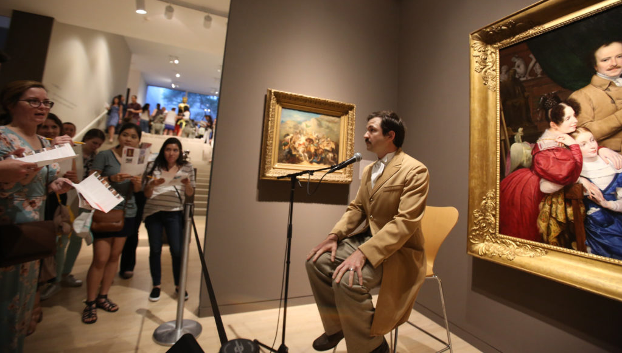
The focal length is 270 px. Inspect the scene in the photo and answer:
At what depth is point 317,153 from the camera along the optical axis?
9.48 feet

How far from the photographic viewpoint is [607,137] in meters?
1.54

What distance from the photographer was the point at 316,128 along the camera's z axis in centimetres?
289

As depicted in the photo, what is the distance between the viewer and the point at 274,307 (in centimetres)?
271

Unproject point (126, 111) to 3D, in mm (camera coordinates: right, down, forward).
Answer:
(-5791, -2040, 8355)

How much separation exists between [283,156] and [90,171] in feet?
5.84

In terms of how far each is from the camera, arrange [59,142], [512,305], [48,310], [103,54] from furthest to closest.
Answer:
1. [103,54]
2. [48,310]
3. [512,305]
4. [59,142]

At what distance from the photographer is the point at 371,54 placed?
129 inches

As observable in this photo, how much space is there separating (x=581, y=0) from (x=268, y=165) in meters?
2.53

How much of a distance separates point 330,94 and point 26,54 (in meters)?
5.10

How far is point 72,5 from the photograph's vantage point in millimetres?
4600

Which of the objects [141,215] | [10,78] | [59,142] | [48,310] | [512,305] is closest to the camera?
[59,142]

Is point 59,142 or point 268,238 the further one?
point 268,238

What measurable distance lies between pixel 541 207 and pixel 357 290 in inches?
56.5

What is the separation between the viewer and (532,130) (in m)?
1.91

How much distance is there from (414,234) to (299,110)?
176cm

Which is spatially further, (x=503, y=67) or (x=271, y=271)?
(x=271, y=271)

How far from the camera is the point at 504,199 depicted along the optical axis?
2057 mm

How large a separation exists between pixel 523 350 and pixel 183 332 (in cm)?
251

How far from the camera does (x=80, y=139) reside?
6322 mm

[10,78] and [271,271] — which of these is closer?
[271,271]

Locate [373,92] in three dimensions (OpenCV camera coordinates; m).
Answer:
(0.77, -1.03, 3.24)

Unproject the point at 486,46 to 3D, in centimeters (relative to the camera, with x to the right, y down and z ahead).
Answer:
(149, -111, 226)
